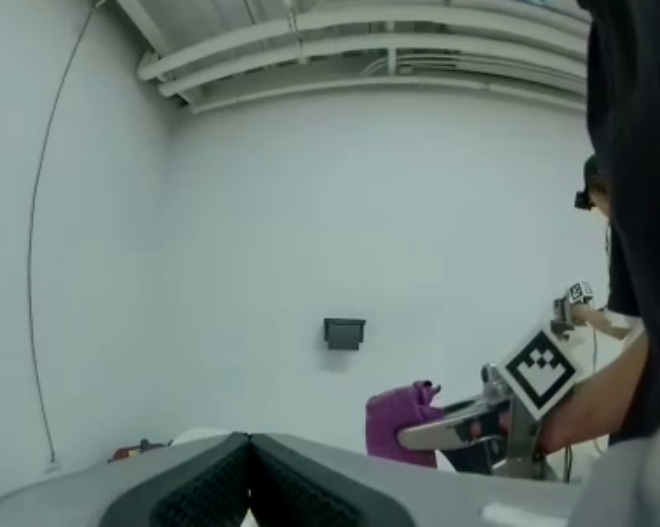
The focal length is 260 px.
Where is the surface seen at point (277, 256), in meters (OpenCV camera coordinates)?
(-0.262, -0.039, 1.337)

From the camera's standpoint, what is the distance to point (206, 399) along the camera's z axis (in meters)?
1.136

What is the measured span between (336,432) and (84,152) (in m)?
1.798

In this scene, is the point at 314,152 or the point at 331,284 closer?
the point at 331,284

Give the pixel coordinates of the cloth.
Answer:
[401, 420]

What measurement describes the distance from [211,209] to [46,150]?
91.5 centimetres

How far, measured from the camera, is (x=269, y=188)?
145.3 cm

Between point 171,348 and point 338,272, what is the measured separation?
1005 mm

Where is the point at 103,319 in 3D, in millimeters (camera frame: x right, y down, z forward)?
(-1060, 238, 920)

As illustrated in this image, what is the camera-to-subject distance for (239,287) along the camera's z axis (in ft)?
4.263

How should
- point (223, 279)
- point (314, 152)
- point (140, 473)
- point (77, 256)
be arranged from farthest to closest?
point (314, 152) > point (223, 279) > point (77, 256) > point (140, 473)

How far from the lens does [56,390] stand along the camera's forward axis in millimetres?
589

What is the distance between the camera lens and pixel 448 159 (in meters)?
1.451

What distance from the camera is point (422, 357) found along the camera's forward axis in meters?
1.180

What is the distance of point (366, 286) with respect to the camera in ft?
4.192

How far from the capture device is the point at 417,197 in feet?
4.572

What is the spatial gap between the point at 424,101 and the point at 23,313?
2286 mm

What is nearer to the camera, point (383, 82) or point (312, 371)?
point (312, 371)
